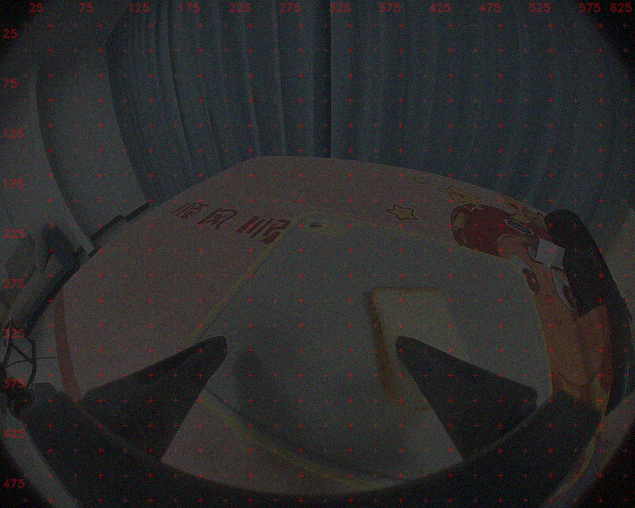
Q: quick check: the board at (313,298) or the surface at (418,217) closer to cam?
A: the board at (313,298)
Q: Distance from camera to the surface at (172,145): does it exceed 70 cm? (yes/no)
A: yes
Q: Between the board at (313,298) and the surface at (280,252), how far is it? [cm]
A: 5.7 cm
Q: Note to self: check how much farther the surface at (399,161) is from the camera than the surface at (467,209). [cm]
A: 55.4 cm
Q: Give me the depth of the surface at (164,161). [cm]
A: 137.8 cm
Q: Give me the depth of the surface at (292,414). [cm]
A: 7.3 cm
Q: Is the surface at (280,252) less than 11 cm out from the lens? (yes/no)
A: no
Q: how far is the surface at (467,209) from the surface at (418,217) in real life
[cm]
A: 10.8 cm
